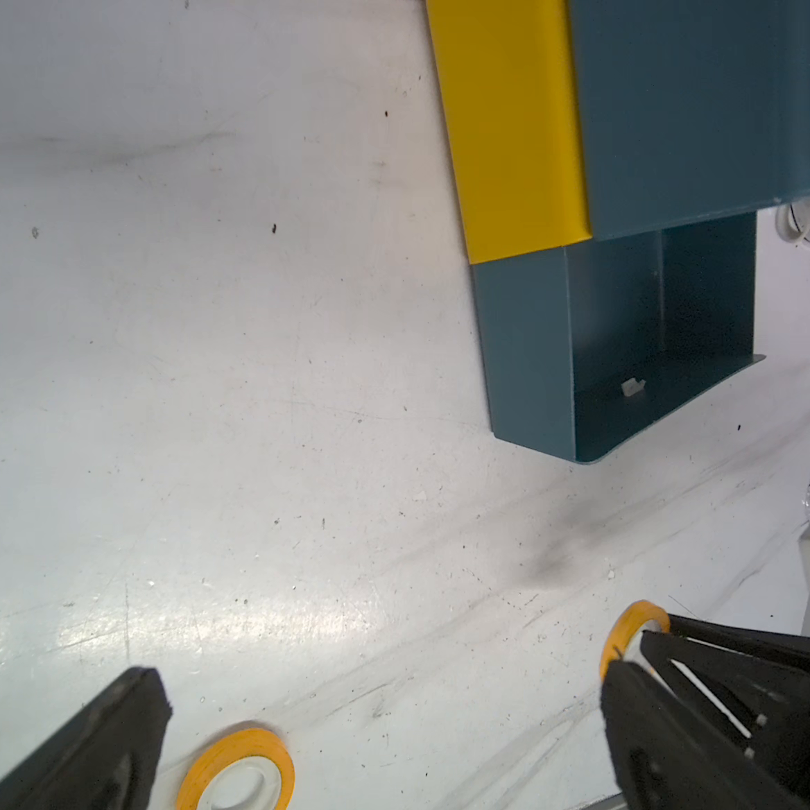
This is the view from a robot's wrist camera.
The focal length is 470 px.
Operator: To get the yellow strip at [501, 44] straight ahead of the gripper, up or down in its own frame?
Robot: up
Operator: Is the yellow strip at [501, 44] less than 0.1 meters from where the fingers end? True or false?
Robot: false
